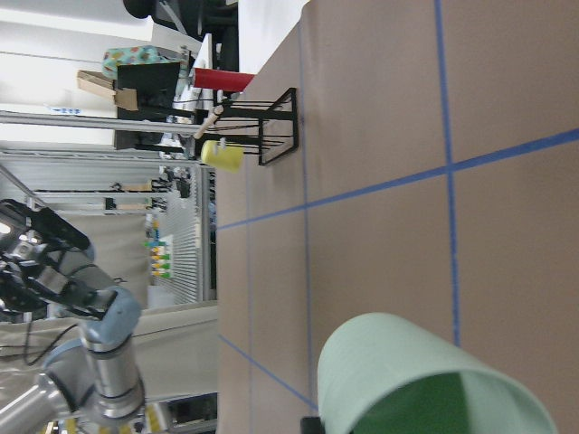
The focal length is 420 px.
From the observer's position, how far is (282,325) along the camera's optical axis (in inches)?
38.63

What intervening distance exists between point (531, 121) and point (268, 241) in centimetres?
74.6

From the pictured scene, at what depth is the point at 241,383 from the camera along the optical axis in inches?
50.98

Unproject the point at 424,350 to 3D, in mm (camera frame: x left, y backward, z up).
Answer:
(-47, -146, -47)

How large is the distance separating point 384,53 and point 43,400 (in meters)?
0.801

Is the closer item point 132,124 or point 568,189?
point 568,189

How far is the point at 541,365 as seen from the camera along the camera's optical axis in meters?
0.388

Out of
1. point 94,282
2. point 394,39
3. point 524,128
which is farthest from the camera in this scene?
point 94,282

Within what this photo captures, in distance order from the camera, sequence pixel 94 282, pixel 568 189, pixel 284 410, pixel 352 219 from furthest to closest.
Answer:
1. pixel 284 410
2. pixel 352 219
3. pixel 94 282
4. pixel 568 189

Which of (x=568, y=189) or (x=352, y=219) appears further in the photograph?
(x=352, y=219)

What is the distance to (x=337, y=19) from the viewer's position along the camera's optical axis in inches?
28.58

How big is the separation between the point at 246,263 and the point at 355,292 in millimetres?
605

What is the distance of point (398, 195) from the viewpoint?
22.80 inches

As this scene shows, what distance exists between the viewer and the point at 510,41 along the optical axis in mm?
412

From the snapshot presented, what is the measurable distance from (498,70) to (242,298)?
1.018m

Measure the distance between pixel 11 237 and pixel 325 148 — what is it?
20.33 inches

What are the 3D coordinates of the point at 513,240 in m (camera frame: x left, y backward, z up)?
(-0.222, -0.414, -0.025)

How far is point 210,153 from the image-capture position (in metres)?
0.981

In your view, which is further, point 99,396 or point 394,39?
point 99,396

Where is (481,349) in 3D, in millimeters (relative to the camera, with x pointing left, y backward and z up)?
(-208, -451, -145)

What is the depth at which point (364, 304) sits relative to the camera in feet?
2.171

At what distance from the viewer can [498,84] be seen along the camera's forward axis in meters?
0.426

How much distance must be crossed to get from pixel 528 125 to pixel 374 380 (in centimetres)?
35.6
